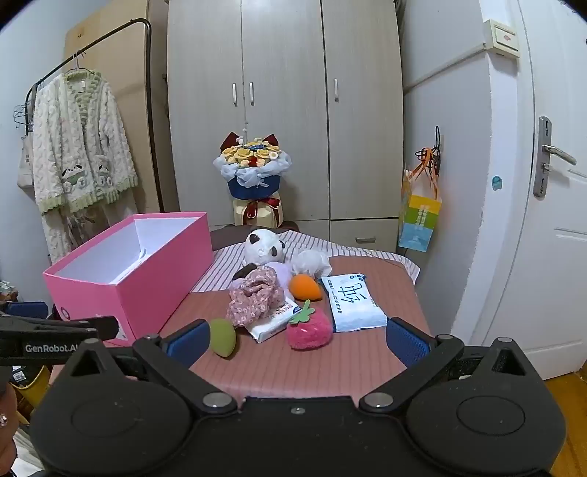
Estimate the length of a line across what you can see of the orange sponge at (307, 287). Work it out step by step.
Real size ≈ 5.0 cm
Endpoints: (288, 287), (320, 288)
Apparent size = sqrt((320 - 288)^2 + (288 - 287)^2) = 32 px
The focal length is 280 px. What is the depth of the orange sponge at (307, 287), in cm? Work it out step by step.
Depth = focal length * real size / apparent size = 280 * 5.0 / 32 = 43.8 cm
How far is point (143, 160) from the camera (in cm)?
119.4
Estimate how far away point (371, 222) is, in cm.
127.3
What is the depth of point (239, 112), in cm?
103.3
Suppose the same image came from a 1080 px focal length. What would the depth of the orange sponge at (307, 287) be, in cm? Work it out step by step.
Depth = focal length * real size / apparent size = 1080 * 5.0 / 32 = 168.8 cm
